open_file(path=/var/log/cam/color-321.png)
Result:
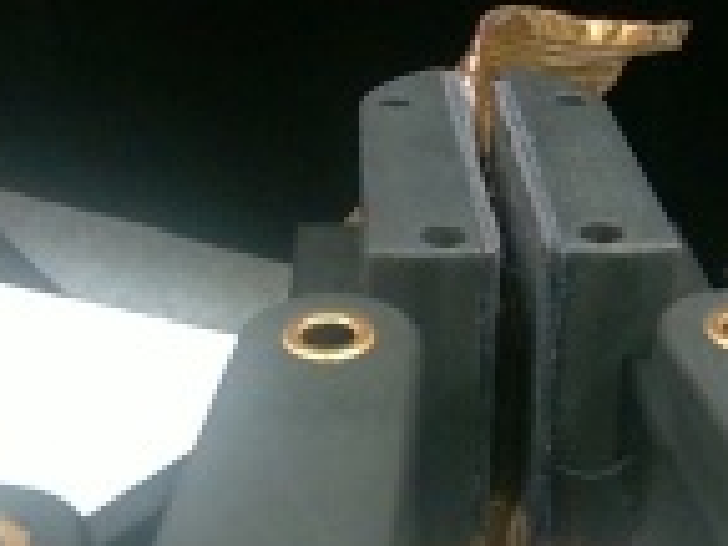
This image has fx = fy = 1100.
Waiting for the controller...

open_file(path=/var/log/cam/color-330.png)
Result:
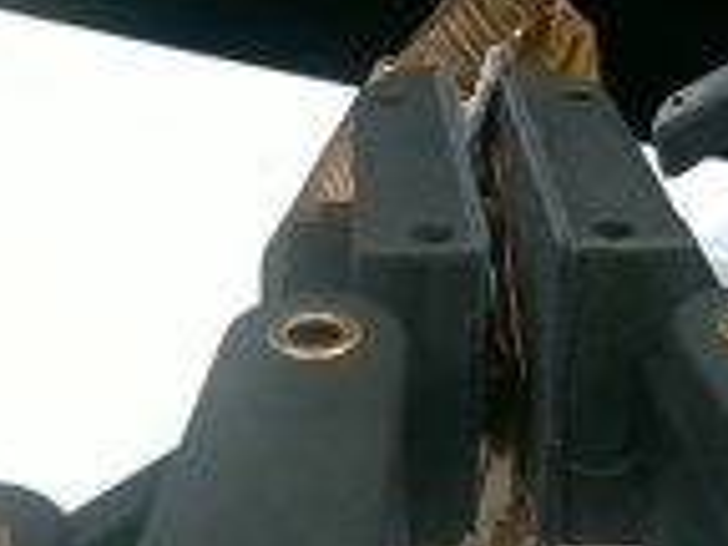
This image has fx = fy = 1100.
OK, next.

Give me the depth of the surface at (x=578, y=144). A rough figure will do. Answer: 0.1 m.
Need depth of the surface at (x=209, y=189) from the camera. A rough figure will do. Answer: 0.4 m.
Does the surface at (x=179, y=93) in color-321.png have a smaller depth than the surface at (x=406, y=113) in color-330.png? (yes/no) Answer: No.
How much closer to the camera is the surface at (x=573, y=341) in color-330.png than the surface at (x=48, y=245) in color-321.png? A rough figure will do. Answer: 1.6 m.
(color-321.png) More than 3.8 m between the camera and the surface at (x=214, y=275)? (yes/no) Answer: No.
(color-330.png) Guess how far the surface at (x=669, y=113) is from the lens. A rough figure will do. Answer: 0.3 m.
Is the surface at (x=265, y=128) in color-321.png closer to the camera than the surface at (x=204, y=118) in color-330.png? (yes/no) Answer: No.
